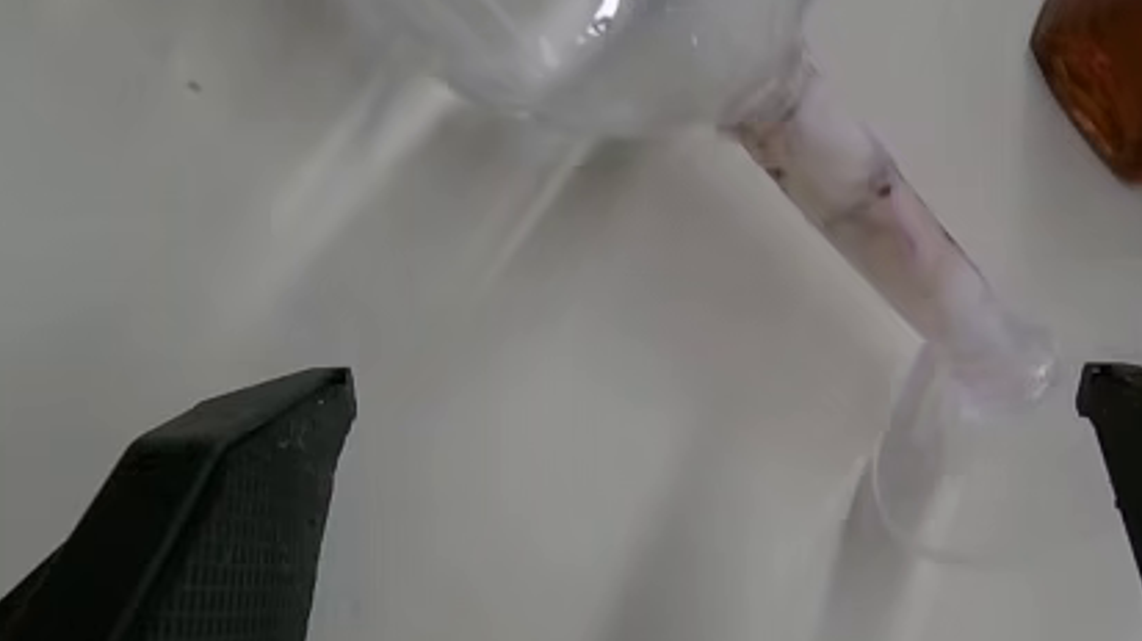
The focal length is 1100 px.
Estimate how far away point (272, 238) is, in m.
0.158
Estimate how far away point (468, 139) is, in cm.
17.8
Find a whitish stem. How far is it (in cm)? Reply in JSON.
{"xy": [819, 153], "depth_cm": 17.4}
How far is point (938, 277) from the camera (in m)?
0.194
